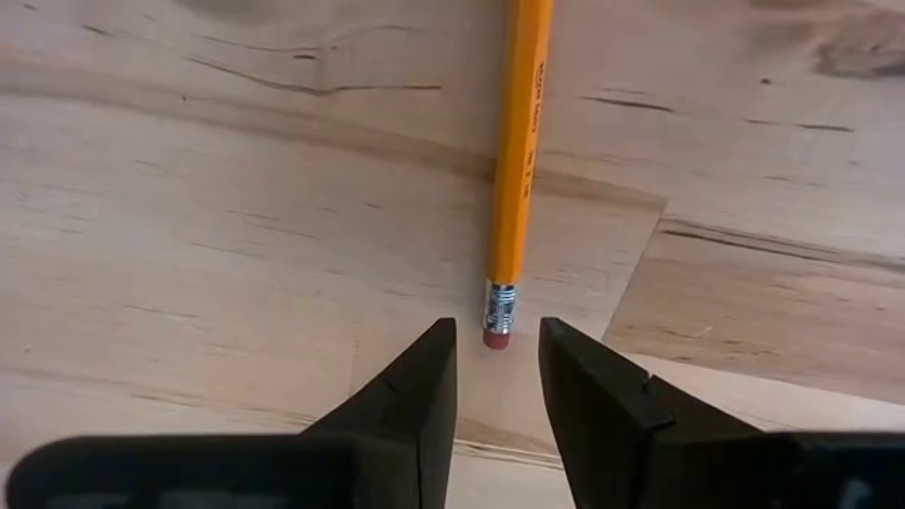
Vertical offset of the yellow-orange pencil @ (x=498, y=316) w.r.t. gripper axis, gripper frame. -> Should be 0.3 centimetres up.
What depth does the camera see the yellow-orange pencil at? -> I'd estimate 11.1 centimetres.
